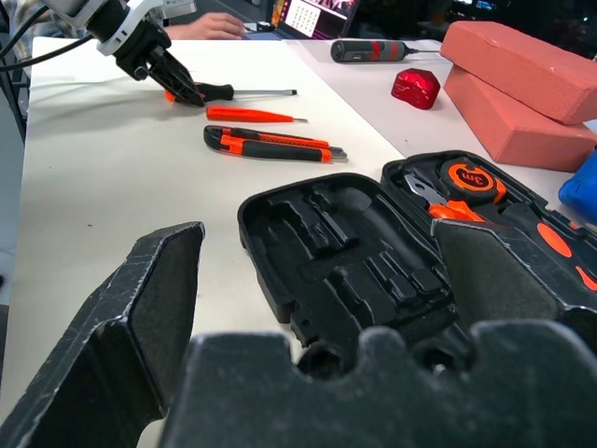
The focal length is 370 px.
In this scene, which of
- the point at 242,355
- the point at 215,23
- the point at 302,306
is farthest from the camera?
the point at 215,23

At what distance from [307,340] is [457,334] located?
95mm

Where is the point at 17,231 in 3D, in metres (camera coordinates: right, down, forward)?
(-0.200, 0.007, 0.265)

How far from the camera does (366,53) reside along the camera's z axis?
2.011ft

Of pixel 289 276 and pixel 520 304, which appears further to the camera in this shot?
pixel 289 276

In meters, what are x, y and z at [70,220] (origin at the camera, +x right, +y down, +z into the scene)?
(-0.171, -0.001, 0.281)

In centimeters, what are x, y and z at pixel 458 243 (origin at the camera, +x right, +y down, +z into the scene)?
(3.8, 0.5, 8.7)

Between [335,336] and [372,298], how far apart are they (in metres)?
0.038

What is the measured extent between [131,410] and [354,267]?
0.700 feet

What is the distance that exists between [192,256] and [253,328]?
0.513 feet

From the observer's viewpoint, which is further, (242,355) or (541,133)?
(541,133)

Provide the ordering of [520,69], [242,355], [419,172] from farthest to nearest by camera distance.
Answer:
[520,69] > [419,172] > [242,355]

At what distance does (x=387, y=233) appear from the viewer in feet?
0.968

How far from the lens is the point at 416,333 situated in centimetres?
22.8

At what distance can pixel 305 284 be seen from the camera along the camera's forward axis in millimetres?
255

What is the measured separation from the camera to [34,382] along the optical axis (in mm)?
52

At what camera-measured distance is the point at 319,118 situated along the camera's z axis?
463 mm

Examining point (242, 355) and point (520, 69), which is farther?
point (520, 69)

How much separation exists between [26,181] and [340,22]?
774 mm

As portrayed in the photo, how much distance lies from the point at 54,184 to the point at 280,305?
224 millimetres

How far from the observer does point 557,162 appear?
0.437m

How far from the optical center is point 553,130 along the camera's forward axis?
16.45 inches

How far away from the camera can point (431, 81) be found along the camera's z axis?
51.2 cm
